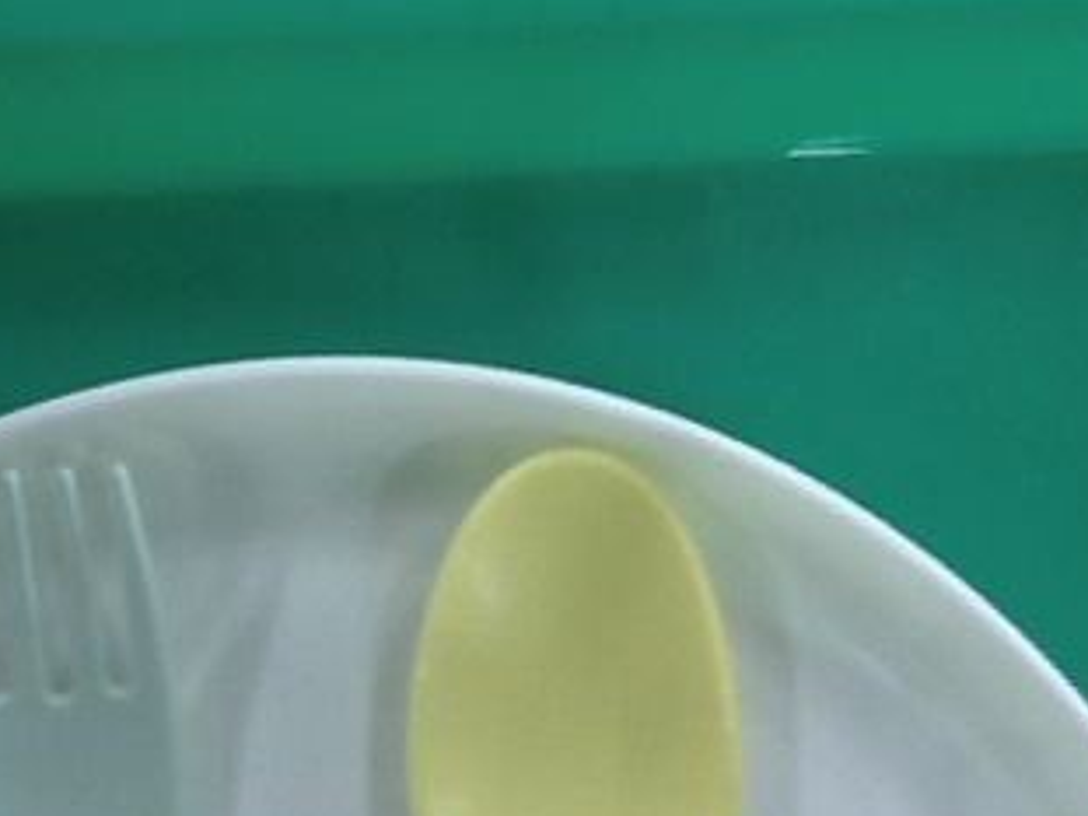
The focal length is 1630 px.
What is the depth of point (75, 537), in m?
0.160
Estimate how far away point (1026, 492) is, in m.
0.178
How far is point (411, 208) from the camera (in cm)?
17.7
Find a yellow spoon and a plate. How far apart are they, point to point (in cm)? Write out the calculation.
Yellow spoon: pixel (578, 719), depth ≈ 15.8 cm
Plate: pixel (974, 810), depth ≈ 16.5 cm
Gap across the image ≈ 4.2 cm
Depth gap = 16.5 - 15.8 = 0.7 cm
Straight-line distance = √(gap across the image² + depth gap²) = √(4.2² + 0.7²) = 4.3 cm
